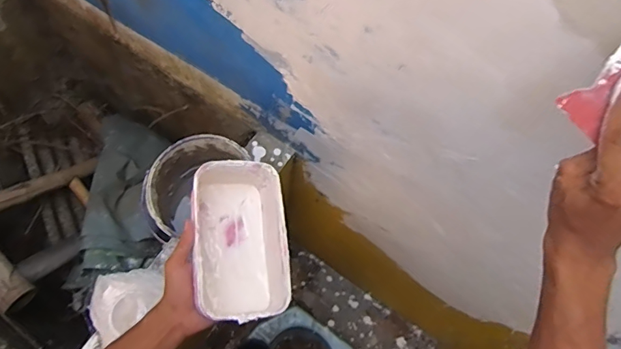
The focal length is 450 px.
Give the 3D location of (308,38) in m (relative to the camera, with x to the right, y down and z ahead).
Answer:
(-0.004, -0.186, 0.617)

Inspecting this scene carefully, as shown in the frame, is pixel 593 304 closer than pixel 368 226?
Yes

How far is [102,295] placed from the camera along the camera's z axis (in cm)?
79.9

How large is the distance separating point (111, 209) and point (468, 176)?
91.0 cm

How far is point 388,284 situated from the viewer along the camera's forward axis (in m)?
1.651

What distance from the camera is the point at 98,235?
42.67 inches

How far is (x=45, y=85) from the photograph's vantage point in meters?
1.421

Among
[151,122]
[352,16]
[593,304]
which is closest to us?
[593,304]

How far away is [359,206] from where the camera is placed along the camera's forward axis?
1042 mm

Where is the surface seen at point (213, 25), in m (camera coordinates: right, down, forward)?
(-0.168, -0.260, 0.765)

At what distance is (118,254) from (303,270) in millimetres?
723

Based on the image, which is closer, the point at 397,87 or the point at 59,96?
the point at 397,87

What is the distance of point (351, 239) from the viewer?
1663mm

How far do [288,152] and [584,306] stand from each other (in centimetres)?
66.0

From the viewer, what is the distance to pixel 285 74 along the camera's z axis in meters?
0.732

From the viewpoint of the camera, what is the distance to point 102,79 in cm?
167.4

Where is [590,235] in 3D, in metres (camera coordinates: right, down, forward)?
(0.218, 0.047, 0.383)

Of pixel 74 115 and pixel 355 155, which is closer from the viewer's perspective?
pixel 355 155

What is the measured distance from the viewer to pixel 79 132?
1631 millimetres

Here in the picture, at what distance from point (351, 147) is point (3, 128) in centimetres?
106.6

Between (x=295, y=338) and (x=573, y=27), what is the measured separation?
57.55 inches

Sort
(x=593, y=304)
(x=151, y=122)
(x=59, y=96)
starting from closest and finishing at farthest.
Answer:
(x=593, y=304), (x=151, y=122), (x=59, y=96)

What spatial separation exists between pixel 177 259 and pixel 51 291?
2.737ft
